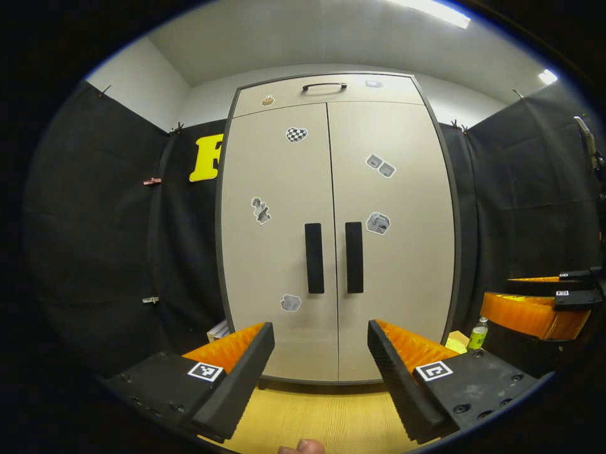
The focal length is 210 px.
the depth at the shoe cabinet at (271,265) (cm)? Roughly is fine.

41 centimetres

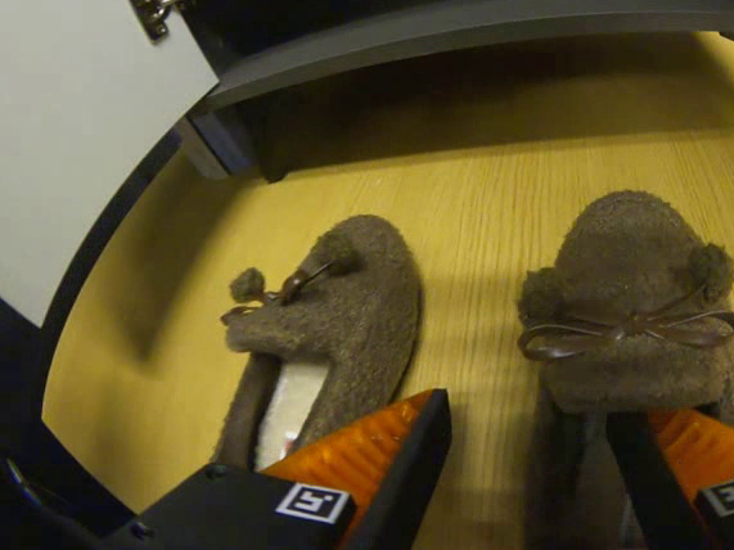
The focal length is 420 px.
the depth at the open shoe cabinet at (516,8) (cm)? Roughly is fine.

20 centimetres

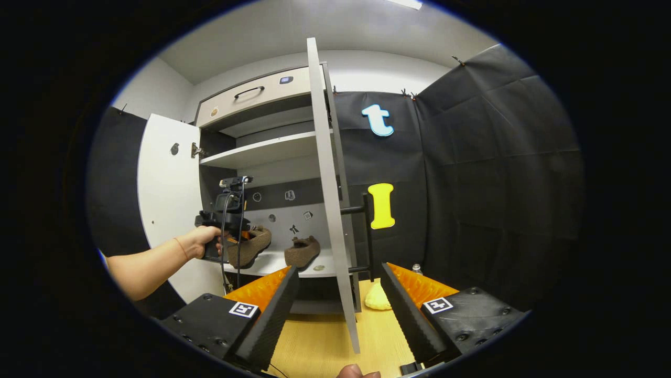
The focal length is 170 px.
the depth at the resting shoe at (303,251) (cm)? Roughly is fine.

49 centimetres

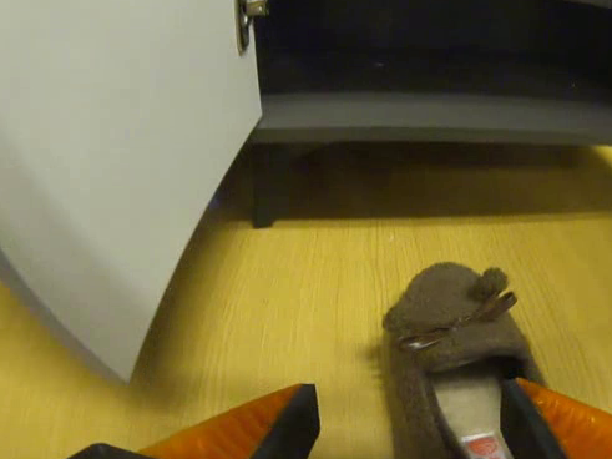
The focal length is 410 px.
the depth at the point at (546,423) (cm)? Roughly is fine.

9 centimetres

